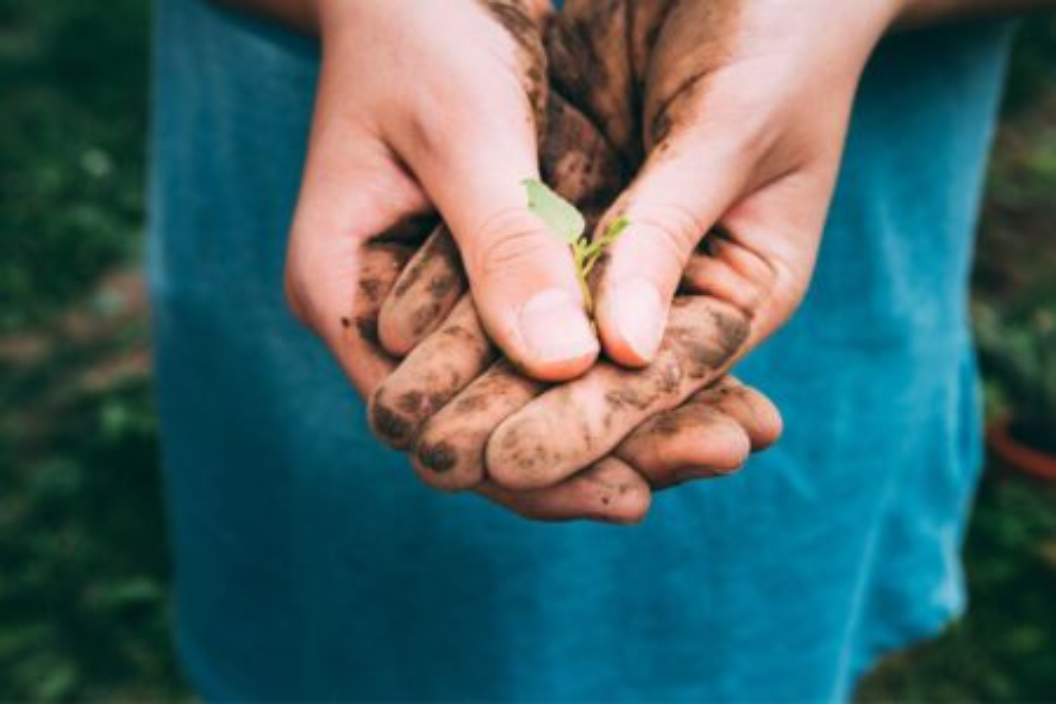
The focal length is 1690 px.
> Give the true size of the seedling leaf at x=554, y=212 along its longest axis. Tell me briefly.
Estimated 14 mm.
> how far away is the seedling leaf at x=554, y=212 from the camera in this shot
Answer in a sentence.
Its depth is about 300 mm.
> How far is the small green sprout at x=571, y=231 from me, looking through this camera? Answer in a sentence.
That's 301 mm.
